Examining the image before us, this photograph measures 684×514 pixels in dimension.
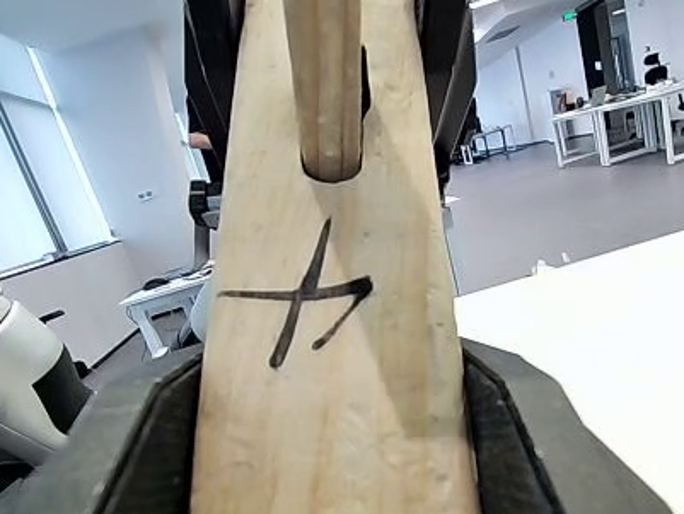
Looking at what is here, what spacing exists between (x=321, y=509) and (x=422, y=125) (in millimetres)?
74

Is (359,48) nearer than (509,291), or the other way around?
(359,48)

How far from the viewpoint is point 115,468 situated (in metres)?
0.06

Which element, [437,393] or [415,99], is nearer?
[437,393]

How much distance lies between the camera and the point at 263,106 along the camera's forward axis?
0.383 ft

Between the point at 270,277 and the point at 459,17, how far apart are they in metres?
0.08

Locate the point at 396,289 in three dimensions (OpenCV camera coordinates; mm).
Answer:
(9, 6, 87)

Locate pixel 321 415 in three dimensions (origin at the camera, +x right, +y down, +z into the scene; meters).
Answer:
(-0.003, 0.024, 0.076)

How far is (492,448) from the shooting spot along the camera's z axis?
69 mm

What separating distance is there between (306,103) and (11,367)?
31.2cm

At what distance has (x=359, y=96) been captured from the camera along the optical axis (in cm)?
9.2

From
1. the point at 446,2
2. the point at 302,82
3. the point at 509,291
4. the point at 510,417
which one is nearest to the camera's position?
the point at 510,417

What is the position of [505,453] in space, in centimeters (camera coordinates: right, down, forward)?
(2.1, 2.5, 6.5)

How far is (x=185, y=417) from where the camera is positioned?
0.07 m

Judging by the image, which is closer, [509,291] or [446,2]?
[446,2]

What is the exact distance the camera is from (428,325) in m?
0.08

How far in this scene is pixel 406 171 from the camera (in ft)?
0.33

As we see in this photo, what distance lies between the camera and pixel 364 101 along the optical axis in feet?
0.36

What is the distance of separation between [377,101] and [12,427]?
1.057 ft

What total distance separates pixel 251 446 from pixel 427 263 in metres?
0.04

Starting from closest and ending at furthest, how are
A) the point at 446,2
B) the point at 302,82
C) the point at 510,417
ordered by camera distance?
the point at 510,417
the point at 302,82
the point at 446,2

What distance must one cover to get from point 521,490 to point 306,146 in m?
0.07

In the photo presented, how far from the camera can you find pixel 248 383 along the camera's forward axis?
3.14 inches
